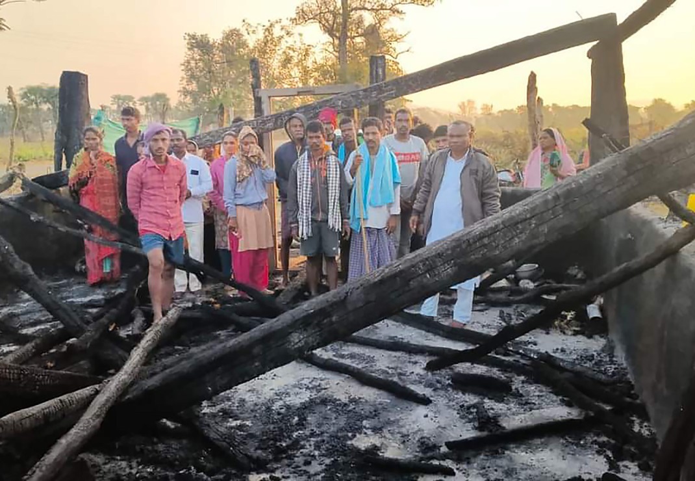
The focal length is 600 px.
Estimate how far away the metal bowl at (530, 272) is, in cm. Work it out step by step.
Edges: (515, 271), (542, 271)
Physical size: about 32.7 cm
Size in the image = 542 - 515 = 27 px
Distance = focal length * physical size / size in the image = 600 * 32.7 / 27 = 726.7 cm
